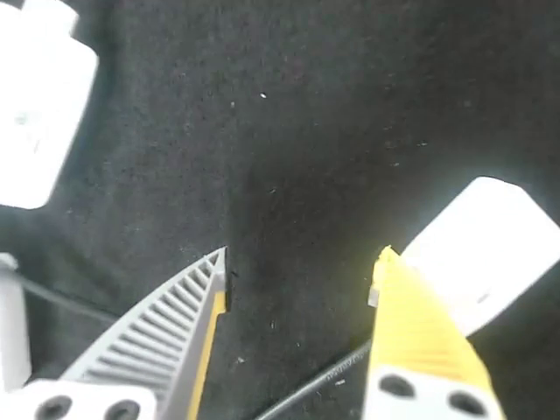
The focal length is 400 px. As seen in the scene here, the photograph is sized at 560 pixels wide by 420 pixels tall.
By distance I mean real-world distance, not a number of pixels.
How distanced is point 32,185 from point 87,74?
3.6 cm

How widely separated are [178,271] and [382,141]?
84 mm

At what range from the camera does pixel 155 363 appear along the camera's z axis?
0.082m

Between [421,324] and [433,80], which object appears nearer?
[421,324]

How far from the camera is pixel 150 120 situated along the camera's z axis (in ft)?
0.433

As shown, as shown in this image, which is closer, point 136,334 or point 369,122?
point 136,334

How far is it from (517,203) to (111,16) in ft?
0.473

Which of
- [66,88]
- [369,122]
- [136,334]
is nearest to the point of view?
[136,334]

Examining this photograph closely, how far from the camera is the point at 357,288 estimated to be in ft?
0.470

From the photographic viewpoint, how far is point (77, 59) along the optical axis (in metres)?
0.114

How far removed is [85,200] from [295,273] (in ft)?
0.250

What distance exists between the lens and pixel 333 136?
0.442 ft

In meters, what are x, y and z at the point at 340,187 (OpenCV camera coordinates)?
(0.025, -0.006, 0.138)

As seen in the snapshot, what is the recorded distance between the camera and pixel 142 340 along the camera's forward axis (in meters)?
0.087

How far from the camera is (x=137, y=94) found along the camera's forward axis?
5.15 inches

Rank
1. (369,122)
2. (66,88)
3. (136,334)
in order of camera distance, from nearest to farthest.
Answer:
(136,334) → (66,88) → (369,122)

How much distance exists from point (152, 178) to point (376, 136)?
0.077 meters

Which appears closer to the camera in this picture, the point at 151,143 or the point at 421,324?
the point at 421,324

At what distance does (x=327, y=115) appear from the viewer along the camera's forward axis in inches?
5.27

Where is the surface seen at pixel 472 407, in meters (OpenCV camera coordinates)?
(0.036, 0.036, 0.070)

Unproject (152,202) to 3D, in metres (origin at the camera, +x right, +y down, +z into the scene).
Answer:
(-0.040, -0.001, 0.136)

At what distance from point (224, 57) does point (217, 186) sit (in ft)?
0.139

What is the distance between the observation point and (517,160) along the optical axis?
5.44 inches
